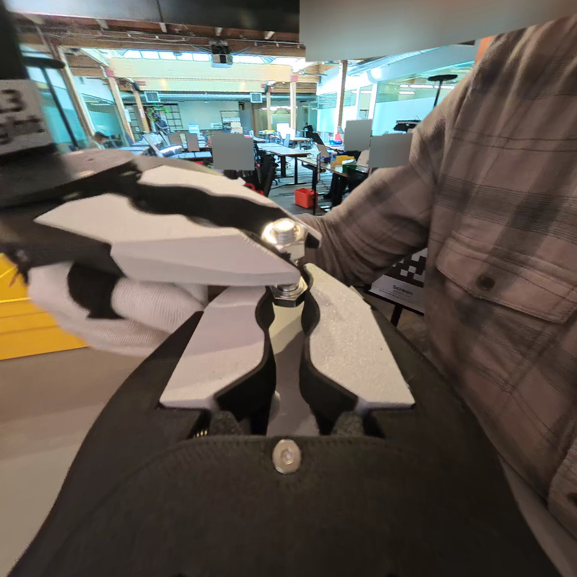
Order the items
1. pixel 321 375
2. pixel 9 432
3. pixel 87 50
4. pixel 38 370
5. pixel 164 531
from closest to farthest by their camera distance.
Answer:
1. pixel 164 531
2. pixel 321 375
3. pixel 9 432
4. pixel 38 370
5. pixel 87 50

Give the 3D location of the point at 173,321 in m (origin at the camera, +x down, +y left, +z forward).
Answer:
(0.014, 0.049, 0.103)

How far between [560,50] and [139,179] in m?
0.30

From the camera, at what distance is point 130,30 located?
441.2 centimetres

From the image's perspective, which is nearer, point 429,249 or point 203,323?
point 203,323

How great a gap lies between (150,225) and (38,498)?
30.0 cm

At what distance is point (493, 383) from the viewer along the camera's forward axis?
22.4cm

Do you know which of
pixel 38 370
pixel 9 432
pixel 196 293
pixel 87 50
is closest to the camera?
pixel 196 293

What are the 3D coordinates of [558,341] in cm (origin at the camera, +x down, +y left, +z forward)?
(3.9, -19.7, 17.7)

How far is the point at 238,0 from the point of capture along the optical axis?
2894 millimetres

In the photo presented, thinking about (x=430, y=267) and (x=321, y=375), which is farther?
(x=430, y=267)

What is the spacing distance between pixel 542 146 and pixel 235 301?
10.07 inches

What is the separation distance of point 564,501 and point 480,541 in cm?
24.8

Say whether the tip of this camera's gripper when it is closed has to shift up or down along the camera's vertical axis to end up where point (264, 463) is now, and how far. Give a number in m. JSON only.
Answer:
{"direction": "down", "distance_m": 0.045}

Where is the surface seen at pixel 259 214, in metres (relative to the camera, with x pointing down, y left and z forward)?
(-0.031, 0.012, 0.103)

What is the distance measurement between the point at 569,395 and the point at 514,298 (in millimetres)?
73

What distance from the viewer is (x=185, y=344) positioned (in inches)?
3.11

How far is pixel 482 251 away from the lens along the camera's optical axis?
0.22 m

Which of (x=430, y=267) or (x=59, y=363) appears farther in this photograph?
(x=59, y=363)

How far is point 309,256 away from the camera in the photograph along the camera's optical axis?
331mm

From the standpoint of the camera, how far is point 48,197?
101 millimetres

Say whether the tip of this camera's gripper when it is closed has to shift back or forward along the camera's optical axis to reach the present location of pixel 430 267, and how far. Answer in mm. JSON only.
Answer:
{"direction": "forward", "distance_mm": 145}

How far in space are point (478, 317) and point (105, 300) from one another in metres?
0.28

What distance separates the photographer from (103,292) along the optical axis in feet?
0.33

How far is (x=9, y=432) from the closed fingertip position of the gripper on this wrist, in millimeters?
364

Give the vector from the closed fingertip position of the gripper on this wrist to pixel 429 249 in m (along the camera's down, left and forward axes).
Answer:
(-0.035, -0.165, 0.141)

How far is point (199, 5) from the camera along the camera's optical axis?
2830 millimetres
